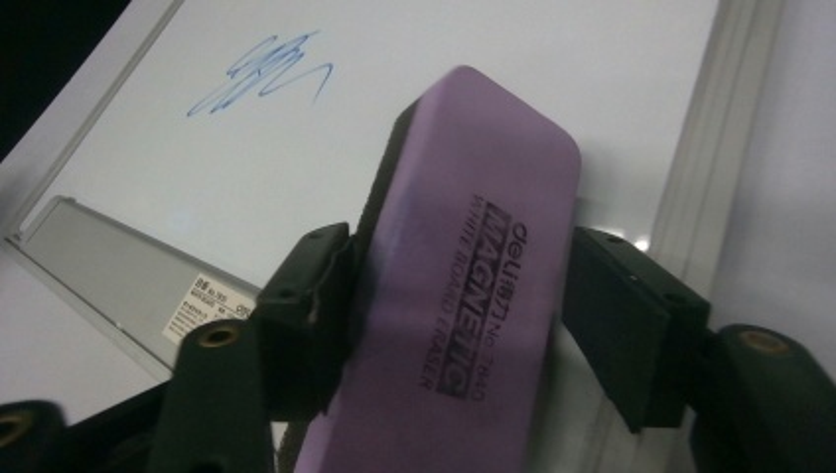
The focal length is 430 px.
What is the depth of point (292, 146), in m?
0.22
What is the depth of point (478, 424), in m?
0.09
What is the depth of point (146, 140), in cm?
30.0
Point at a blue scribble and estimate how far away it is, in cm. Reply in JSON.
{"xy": [265, 66], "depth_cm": 26.9}
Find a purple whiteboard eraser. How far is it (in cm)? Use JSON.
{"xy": [466, 233], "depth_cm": 9.3}
